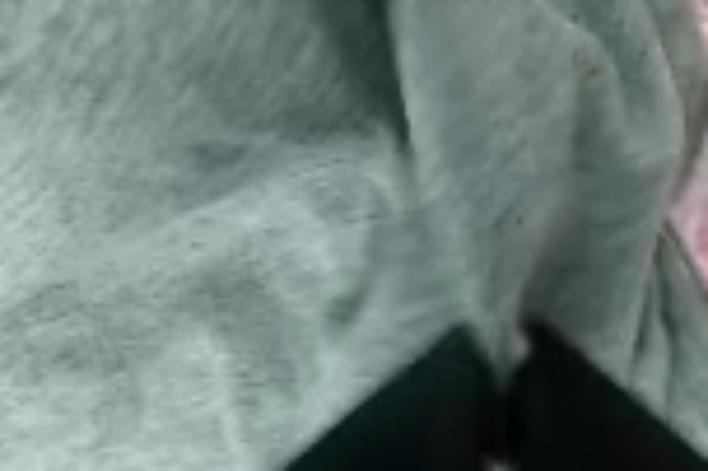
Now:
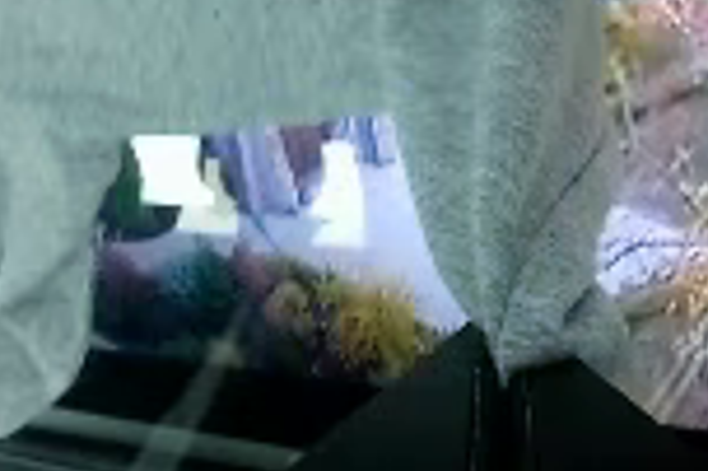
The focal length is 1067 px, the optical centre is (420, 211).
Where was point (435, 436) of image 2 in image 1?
on the gripper
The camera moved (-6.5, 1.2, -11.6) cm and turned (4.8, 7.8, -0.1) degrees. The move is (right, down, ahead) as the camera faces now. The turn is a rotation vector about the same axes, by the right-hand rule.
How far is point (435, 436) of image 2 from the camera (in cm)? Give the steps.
Match in image 1: it moves with the camera, so can't triangulate
Depth by eye: about 12.8 cm
